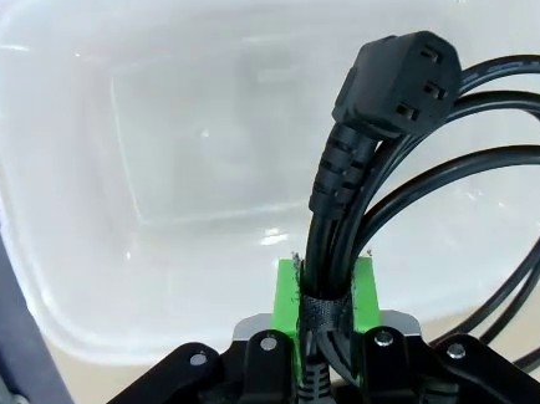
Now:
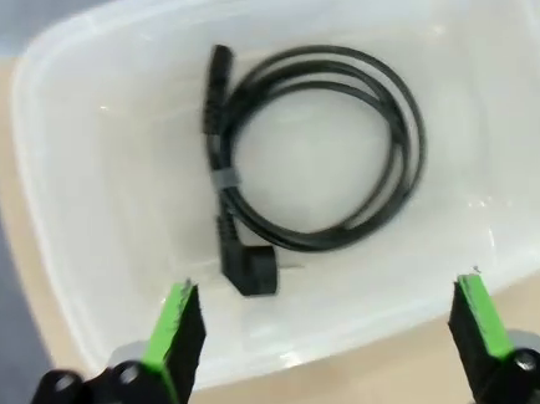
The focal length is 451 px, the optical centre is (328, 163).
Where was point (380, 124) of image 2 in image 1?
hidden
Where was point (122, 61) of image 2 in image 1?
[96, 10]
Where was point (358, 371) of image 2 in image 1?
hidden
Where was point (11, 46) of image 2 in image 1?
out of view
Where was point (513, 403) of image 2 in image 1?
on the gripper
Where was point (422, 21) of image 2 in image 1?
out of view
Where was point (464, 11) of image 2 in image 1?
out of view
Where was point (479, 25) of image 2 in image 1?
[500, 4]
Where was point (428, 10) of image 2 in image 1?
out of view
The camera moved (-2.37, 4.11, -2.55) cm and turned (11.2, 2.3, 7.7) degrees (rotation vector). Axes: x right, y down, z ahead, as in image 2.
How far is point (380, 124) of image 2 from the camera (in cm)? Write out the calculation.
Match in image 1: hidden, so can't triangulate
Depth ≈ 35.3 cm
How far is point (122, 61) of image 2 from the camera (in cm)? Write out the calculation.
Match in image 1: (96, 10)
Lens distortion: too large to triangulate
Depth ≈ 26.6 cm
